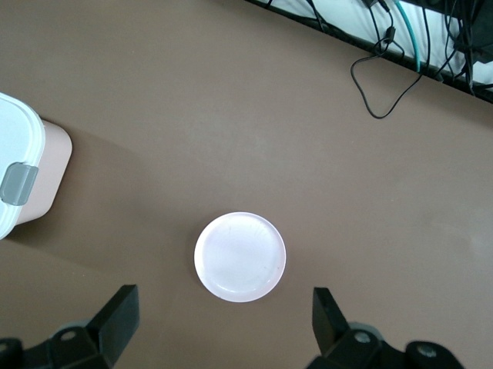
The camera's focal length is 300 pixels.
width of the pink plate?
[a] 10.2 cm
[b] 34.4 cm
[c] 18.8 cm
[c]
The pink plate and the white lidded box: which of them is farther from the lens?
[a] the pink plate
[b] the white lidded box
[a]
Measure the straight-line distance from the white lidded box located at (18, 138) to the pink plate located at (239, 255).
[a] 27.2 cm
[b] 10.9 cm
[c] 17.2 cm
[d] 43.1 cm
[d]
